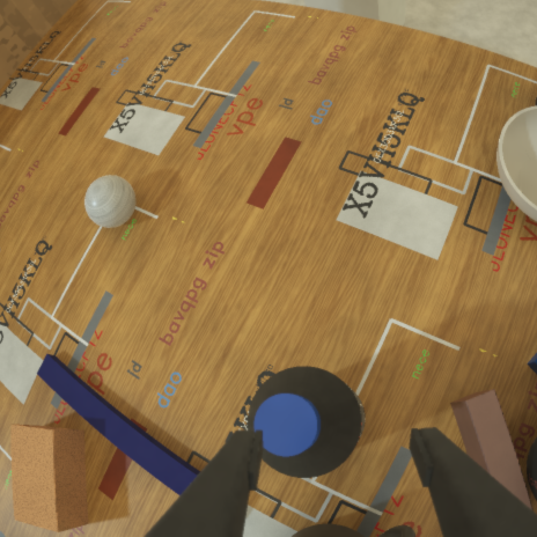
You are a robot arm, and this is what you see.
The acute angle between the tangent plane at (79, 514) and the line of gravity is 0 degrees.
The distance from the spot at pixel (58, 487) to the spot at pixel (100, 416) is 8 centimeters.
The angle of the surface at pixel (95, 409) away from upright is 90 degrees.
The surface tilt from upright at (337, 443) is 31 degrees.
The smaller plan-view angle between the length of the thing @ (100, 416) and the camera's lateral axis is 31 degrees.
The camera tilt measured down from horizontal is 67 degrees.
